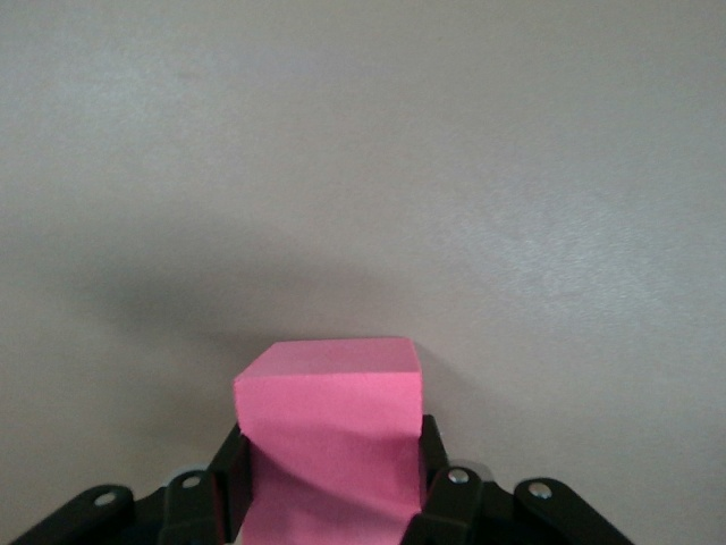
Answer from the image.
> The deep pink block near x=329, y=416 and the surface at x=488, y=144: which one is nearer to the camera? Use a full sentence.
Measured from the camera, the closer of the deep pink block near x=329, y=416 and the surface at x=488, y=144 is the deep pink block near x=329, y=416.
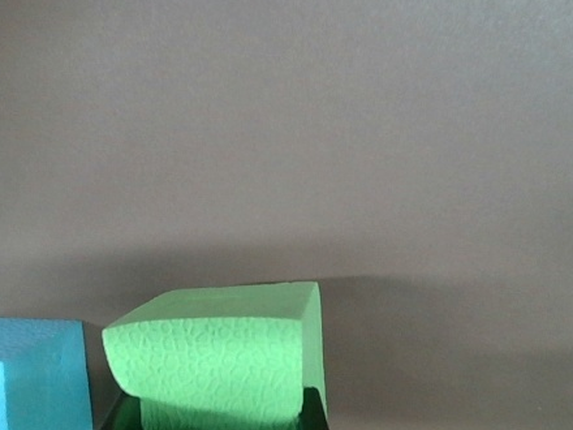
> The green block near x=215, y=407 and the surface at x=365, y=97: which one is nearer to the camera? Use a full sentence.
Measured from the camera, the closer of the green block near x=215, y=407 and the surface at x=365, y=97 is the green block near x=215, y=407.
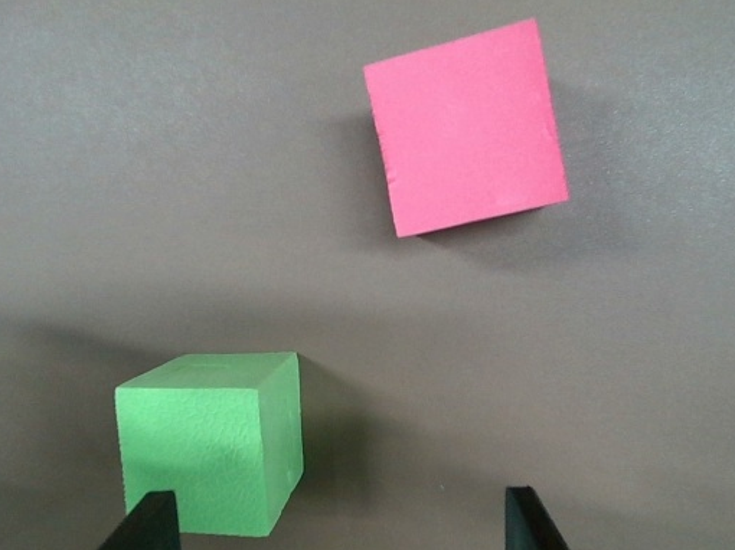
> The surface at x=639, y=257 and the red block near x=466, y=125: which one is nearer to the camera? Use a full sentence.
Measured from the camera, the closer of the surface at x=639, y=257 and the red block near x=466, y=125 is the red block near x=466, y=125.
